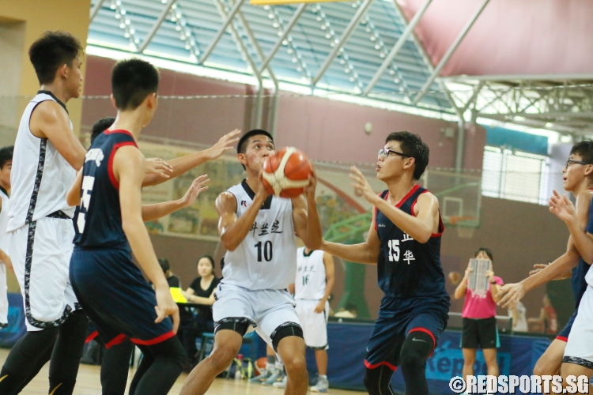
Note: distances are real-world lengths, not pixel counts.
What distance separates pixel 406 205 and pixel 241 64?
22967 millimetres

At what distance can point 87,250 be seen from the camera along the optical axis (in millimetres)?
6983

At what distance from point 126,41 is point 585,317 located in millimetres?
22468

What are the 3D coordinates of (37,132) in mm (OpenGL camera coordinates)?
(-1446, 364, -8342)

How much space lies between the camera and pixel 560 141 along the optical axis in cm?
2404

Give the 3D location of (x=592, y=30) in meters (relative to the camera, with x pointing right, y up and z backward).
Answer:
(5.67, 3.20, -28.60)

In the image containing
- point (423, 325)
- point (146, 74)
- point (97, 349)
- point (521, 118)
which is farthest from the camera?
point (521, 118)

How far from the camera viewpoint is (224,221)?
31.2ft

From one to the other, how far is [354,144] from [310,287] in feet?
13.7

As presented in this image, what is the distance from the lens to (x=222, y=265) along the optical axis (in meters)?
9.92

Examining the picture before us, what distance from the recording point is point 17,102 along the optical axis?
22146 mm

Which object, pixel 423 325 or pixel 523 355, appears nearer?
pixel 423 325

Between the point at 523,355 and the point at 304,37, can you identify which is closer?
the point at 523,355

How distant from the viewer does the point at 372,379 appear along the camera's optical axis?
934 centimetres

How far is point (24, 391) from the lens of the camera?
1361 cm

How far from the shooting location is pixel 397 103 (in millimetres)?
22245

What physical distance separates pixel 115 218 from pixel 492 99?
19.2m

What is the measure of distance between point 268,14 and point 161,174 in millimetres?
24713

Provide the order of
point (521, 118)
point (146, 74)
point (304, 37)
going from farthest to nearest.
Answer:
1. point (304, 37)
2. point (521, 118)
3. point (146, 74)

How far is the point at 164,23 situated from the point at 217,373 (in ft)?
75.9

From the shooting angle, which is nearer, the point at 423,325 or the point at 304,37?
the point at 423,325

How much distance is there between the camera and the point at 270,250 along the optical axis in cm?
959

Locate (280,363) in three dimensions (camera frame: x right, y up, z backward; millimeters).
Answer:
(-215, -2205, -19789)
